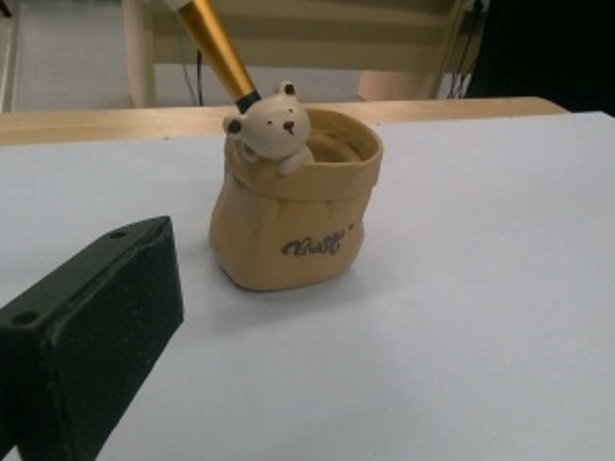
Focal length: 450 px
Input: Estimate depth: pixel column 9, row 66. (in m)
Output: 2.185 m or so.
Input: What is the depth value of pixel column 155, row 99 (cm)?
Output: The camera is 163.8 cm from pixel column 155, row 99.
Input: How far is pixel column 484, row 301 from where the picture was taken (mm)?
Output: I'd estimate 260 mm.
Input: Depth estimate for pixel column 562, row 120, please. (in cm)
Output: Somewhere near 54.2 cm.
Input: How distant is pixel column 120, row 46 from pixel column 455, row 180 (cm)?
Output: roughly 270.3 cm
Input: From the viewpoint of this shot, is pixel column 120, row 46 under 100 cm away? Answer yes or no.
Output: no
